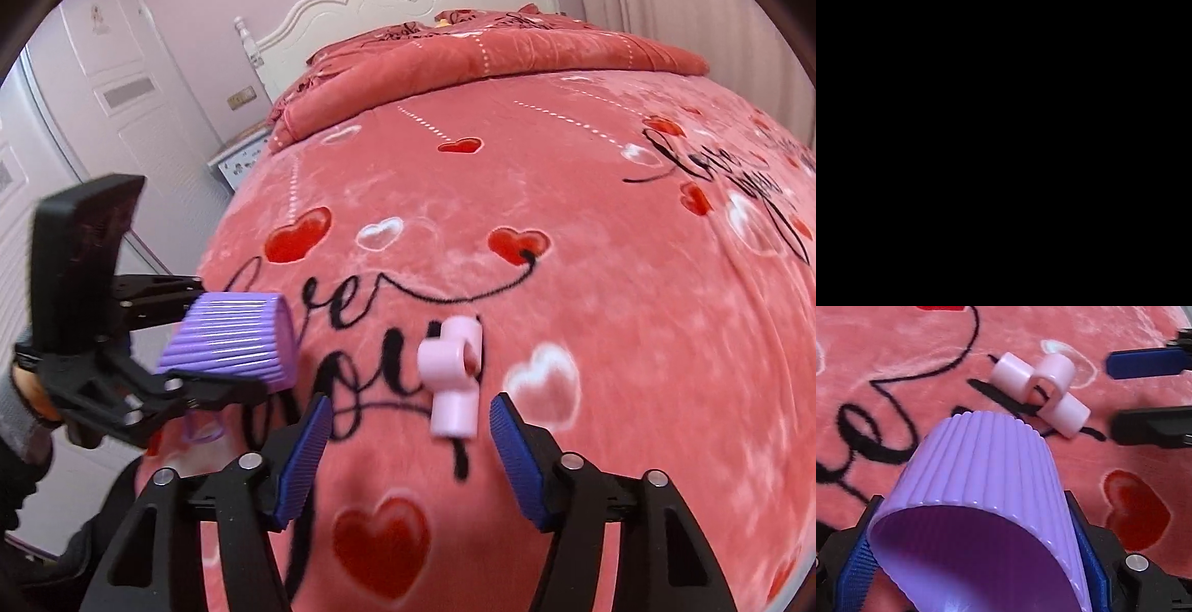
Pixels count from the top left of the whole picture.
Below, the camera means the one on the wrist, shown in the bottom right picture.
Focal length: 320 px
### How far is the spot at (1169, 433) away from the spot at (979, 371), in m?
0.130 metres

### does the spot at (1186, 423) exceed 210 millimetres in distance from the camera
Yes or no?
No

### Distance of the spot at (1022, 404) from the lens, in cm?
20.8 centimetres

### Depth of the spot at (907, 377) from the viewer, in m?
0.186 metres

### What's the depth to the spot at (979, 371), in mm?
207 millimetres

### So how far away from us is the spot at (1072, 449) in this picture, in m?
0.204 metres

